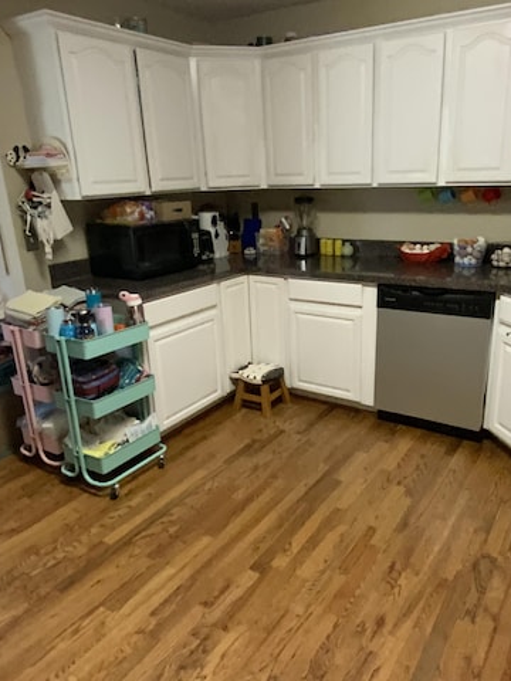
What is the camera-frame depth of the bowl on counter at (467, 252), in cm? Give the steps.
Opposite edges: (452, 247), (487, 247)
Actual span across the view ≈ 20.3 cm
Span in the image = 487 − 452 = 35 px
Focal length ≈ 510 px
Depth = focal length × actual span ÷ span in the image = 510 × 20.3 ÷ 35 = 295.8 cm
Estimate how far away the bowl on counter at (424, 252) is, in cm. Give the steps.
Opposite edges: (399, 252), (450, 253)
Actual span across the view ≈ 31.5 cm
Span in the image = √((450 − 399)² + (253 − 252)²) = 51 px
Depth = focal length × actual span ÷ span in the image = 510 × 31.5 ÷ 51 = 315.0 cm
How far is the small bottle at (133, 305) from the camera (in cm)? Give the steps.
Opposite edges: (125, 290), (140, 324)
Actual span across the view ≈ 18.0 cm
Span in the image = √((140 − 125)² + (324 − 290)²) = 37 px
Depth = focal length × actual span ÷ span in the image = 510 × 18.0 ÷ 37 = 248.1 cm
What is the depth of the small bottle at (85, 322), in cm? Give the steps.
Opposite edges: (85, 309), (85, 339)
Actual span across the view ≈ 13.4 cm
Span in the image = 339 − 309 = 30 px
Depth = focal length × actual span ÷ span in the image = 510 × 13.4 ÷ 30 = 227.8 cm
